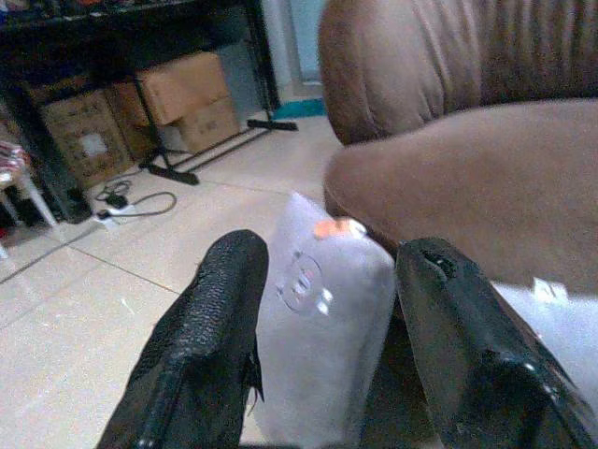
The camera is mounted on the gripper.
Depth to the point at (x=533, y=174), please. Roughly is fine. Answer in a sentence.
It's roughly 465 millimeters from the lens.
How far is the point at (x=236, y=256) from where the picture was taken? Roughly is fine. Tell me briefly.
Estimated at 79 millimeters.
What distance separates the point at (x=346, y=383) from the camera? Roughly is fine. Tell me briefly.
493 millimeters from the camera.
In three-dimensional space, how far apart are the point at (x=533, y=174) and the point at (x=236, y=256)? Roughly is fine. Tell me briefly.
Looks like 491 millimeters.
